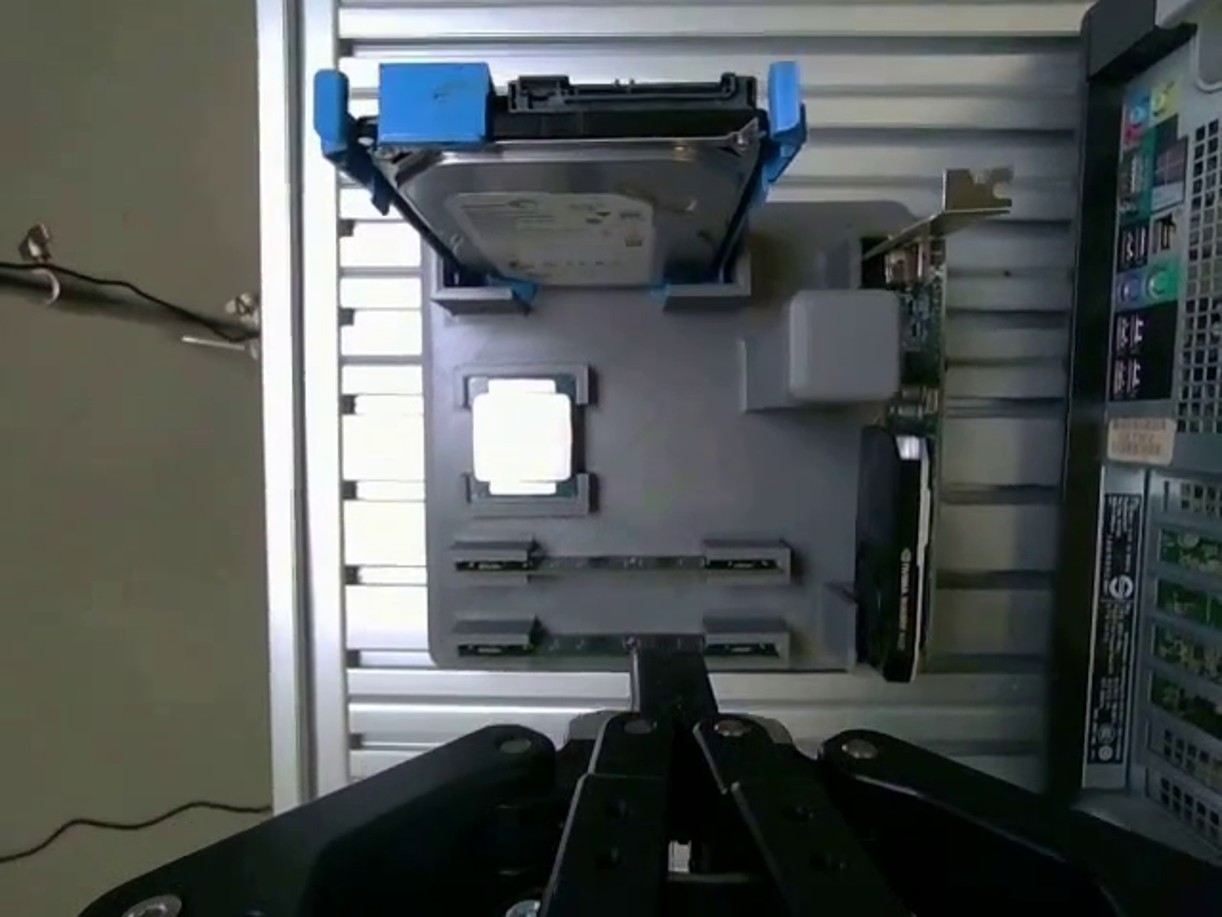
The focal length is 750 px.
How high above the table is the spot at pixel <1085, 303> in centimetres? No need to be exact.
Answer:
2
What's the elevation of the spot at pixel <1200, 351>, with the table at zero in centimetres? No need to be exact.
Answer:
7
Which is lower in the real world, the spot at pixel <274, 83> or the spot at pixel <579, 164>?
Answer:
spot at pixel <274, 83>
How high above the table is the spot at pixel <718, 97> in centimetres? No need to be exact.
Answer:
16
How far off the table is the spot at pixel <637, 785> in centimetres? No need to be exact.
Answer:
26
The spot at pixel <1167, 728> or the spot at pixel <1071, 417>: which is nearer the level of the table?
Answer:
spot at pixel <1071, 417>
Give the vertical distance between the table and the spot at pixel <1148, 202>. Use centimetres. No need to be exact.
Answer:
4
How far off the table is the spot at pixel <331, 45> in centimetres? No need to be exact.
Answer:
0
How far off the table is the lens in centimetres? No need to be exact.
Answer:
35
